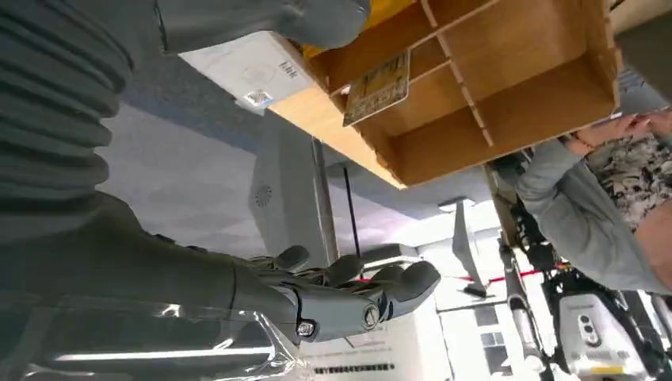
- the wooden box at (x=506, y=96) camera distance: 32.6 cm
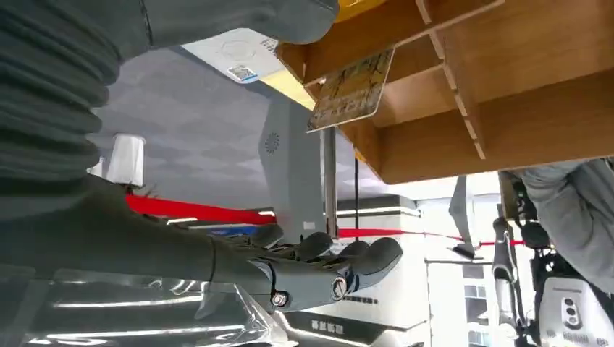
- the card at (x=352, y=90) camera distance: 19.6 cm
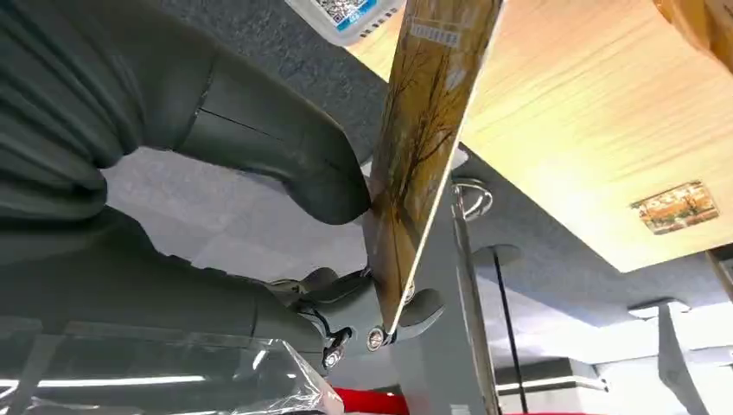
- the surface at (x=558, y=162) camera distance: 29.2 cm
